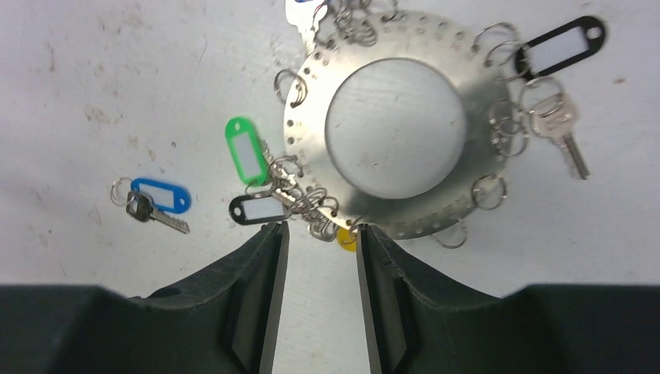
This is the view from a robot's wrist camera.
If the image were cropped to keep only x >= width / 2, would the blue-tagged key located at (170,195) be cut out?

Yes.

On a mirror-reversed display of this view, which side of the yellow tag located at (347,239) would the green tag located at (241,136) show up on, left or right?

Right.

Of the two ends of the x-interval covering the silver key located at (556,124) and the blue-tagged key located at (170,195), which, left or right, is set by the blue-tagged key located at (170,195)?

Left.

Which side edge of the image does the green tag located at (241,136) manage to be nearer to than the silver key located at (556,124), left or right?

Left.

